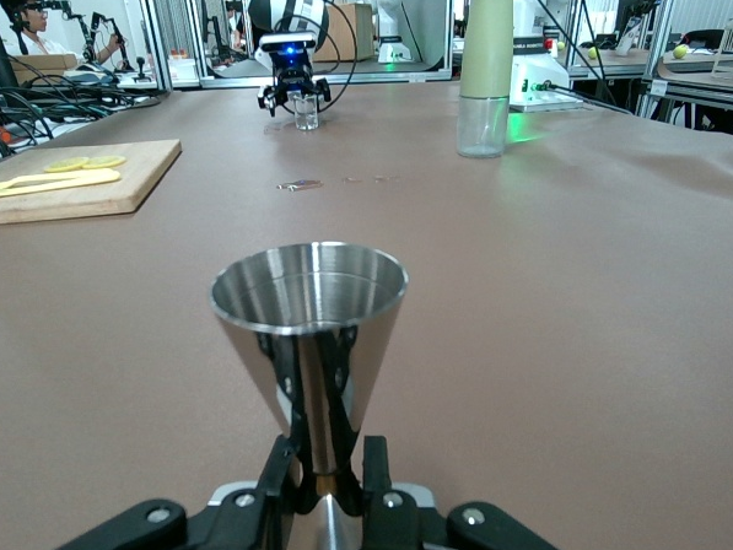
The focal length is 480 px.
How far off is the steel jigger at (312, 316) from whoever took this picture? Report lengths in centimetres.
13.1
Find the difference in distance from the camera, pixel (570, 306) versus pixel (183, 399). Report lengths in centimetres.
7.9
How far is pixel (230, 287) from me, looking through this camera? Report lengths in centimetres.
11.8
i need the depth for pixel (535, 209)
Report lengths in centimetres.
50.3
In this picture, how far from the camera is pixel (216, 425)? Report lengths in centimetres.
22.9
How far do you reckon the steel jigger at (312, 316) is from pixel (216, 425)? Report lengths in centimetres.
13.0
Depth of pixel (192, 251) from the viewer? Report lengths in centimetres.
42.1
